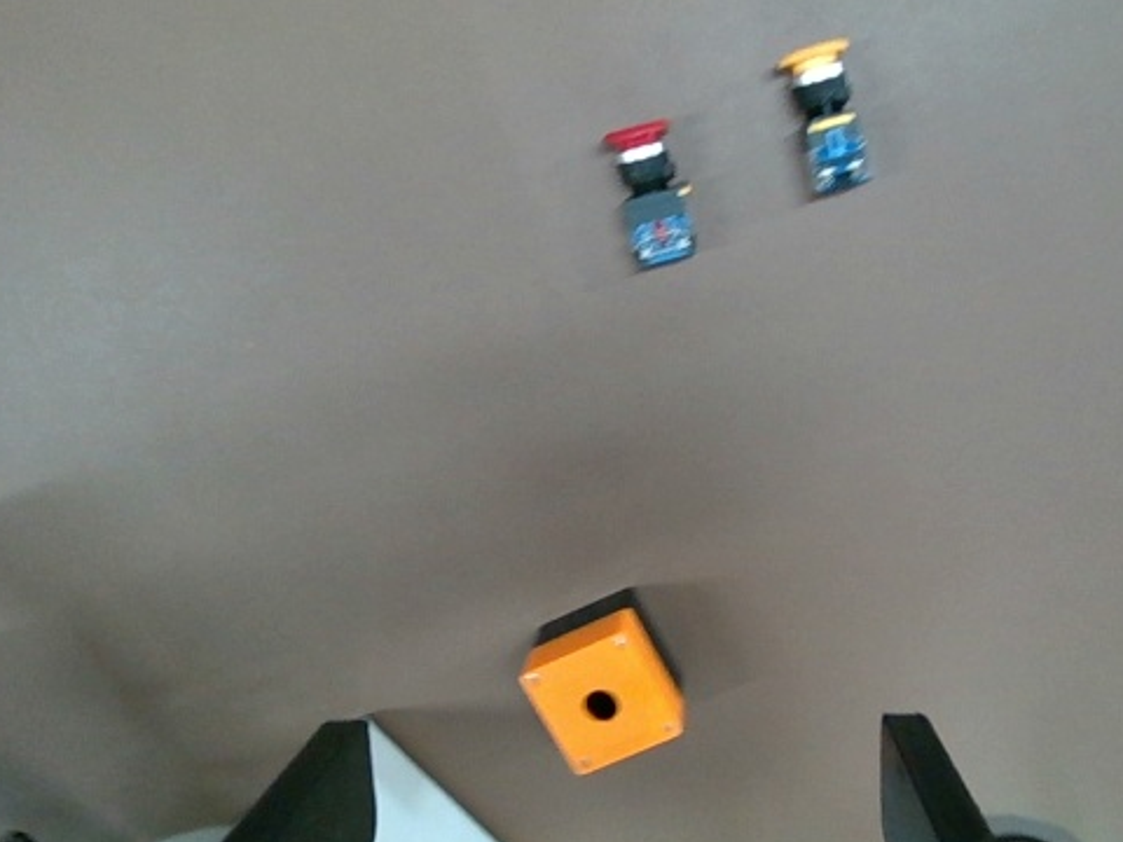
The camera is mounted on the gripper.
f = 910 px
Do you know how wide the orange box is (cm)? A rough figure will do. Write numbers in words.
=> Eight centimetres.
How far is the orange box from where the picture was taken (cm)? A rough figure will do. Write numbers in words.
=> Fifty-four centimetres.
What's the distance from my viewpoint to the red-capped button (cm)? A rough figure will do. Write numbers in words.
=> Fifty-one centimetres.
